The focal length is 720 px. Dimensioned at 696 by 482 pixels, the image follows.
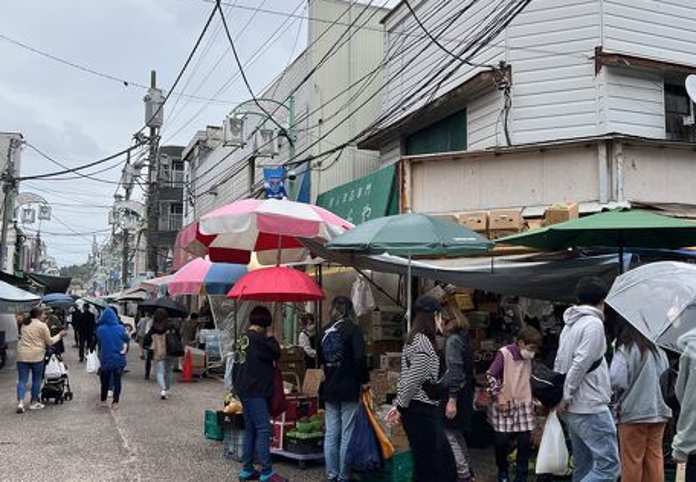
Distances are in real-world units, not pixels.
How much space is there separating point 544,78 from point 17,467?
972 centimetres

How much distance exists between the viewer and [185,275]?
41.7 ft

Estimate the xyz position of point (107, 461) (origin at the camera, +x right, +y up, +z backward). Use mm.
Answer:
(-2709, -2488, -8205)

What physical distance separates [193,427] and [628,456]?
6801 mm

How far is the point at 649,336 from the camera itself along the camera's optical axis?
4426 millimetres

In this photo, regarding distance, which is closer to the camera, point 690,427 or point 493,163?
point 690,427

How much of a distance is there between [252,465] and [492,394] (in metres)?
2.52

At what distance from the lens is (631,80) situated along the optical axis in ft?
39.3

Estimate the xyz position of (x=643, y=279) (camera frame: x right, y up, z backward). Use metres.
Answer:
(2.02, -0.27, -4.89)

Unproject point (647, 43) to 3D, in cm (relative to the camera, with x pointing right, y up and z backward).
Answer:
(514, 339, -1223)

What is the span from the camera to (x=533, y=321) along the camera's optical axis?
10.5 m

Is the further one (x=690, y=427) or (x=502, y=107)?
(x=502, y=107)

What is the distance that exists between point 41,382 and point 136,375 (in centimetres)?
683

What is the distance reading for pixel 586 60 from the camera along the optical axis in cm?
1193

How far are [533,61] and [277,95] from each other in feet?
38.6

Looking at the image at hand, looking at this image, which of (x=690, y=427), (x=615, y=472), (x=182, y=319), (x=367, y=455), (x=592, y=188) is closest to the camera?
(x=690, y=427)

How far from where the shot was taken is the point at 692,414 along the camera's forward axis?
4010 mm

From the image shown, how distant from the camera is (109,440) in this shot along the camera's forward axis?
9.65 meters

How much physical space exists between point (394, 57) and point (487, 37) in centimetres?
376

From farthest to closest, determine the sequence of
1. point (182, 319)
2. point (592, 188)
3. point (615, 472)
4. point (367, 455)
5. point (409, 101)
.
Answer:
point (182, 319), point (409, 101), point (592, 188), point (367, 455), point (615, 472)

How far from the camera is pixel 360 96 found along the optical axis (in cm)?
1833

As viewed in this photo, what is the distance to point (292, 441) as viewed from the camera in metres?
7.95

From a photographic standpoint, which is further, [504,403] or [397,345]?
[397,345]
